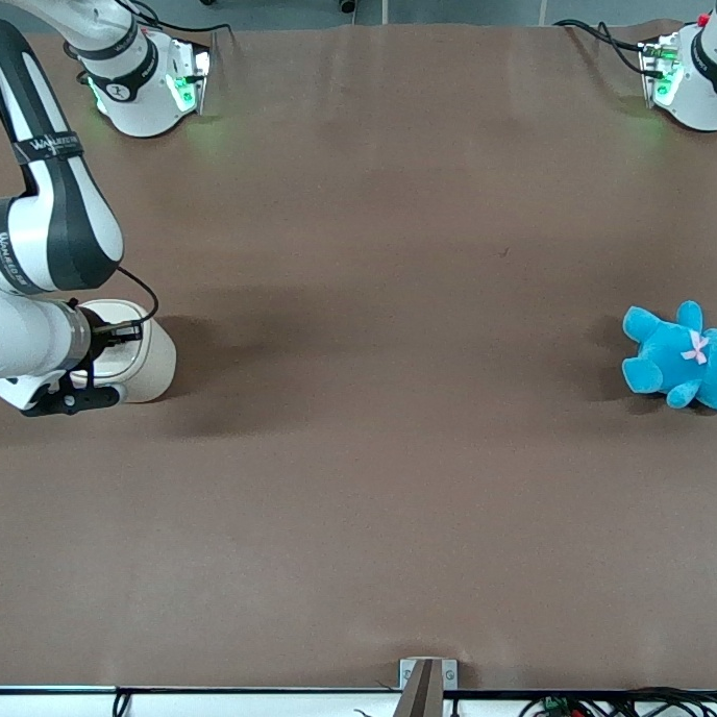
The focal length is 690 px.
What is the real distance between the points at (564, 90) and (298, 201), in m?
0.55
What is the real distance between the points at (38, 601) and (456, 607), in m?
0.61
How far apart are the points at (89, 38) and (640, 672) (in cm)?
125.2
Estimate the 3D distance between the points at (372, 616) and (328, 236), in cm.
63.4
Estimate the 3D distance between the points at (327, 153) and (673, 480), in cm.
82.8
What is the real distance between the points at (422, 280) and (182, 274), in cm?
41.8
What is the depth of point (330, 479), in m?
1.06
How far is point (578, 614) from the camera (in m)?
0.99
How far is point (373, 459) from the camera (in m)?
1.08
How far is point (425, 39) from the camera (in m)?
1.35
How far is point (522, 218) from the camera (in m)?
1.22
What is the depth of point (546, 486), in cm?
105.3
